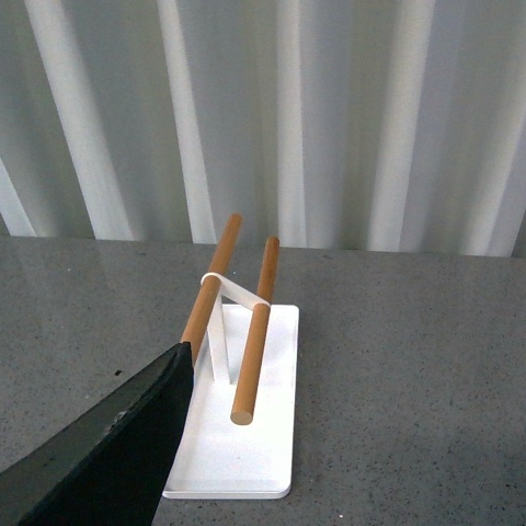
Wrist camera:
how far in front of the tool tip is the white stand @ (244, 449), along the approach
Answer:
Approximately 6.9 inches.
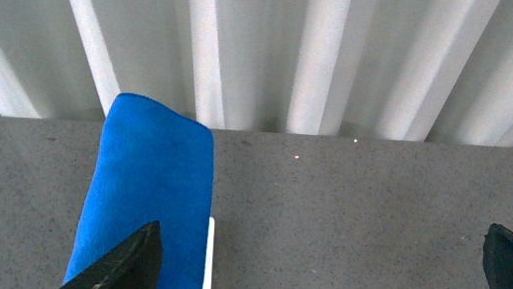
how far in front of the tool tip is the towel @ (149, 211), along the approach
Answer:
Approximately 7.2 inches.
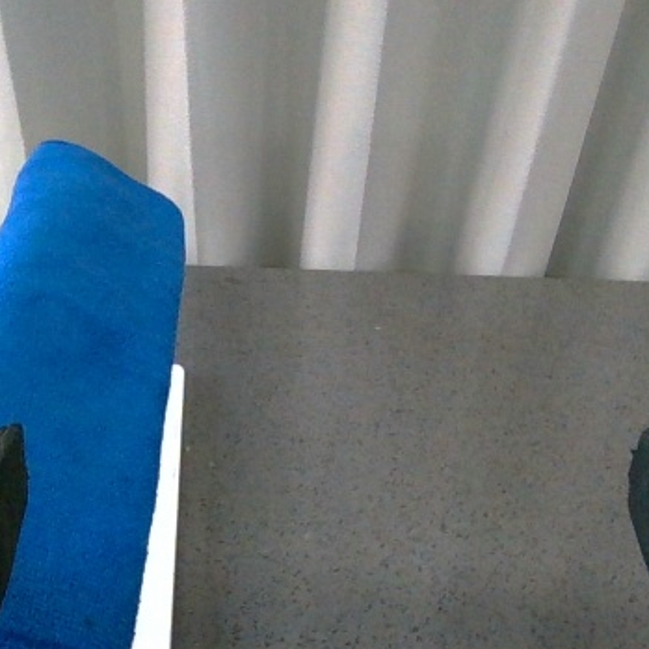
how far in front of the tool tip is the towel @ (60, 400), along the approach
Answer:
Approximately 5.9 inches.
